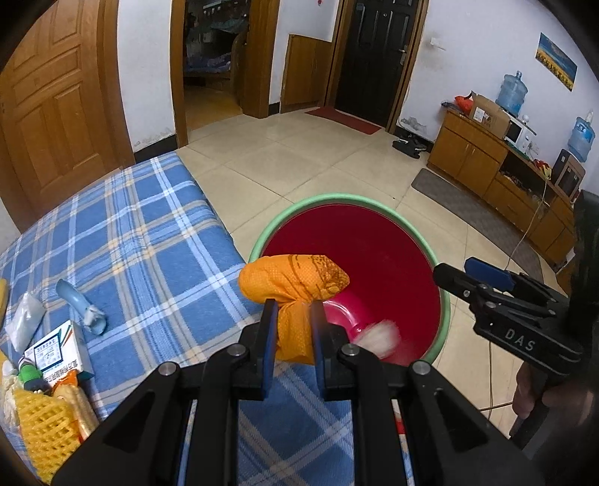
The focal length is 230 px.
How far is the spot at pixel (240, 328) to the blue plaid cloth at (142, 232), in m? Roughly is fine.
0.15 m
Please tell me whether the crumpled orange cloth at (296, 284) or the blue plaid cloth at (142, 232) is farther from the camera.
the blue plaid cloth
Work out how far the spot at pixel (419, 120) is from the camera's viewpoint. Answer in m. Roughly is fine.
1.87 m
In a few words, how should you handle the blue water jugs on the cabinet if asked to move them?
Grip firmly and keep upright
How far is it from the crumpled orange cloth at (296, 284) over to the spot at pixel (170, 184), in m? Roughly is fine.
0.24 m
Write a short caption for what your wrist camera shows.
Gripper holding orange cloth near a tub
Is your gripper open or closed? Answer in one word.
Closed
